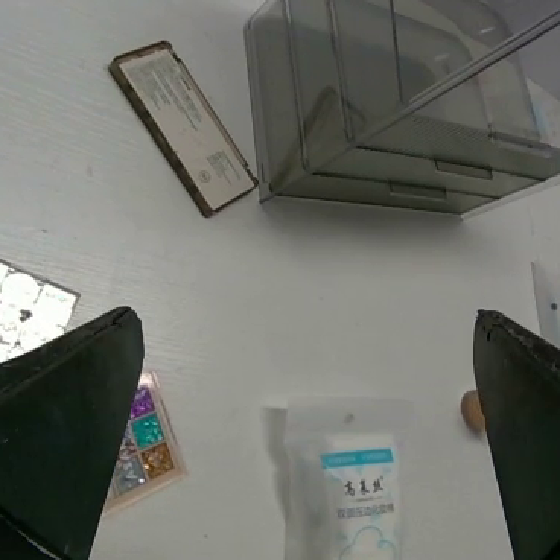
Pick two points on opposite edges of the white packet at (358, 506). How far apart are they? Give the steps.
Real size ≈ 8.1 cm
Edge pixels: (286, 506), (399, 506)
Size in the image = 399 - 286 = 113 px
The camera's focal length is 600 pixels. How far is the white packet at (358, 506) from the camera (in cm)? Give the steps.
Depth = focal length · real size / size in the image = 600 · 8.1 / 113 = 43.0 cm
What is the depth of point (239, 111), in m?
0.483
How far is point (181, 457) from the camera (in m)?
0.382
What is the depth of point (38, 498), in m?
0.098
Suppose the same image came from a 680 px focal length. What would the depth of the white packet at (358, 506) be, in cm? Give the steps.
Depth = focal length · real size / size in the image = 680 · 8.1 / 113 = 48.7 cm
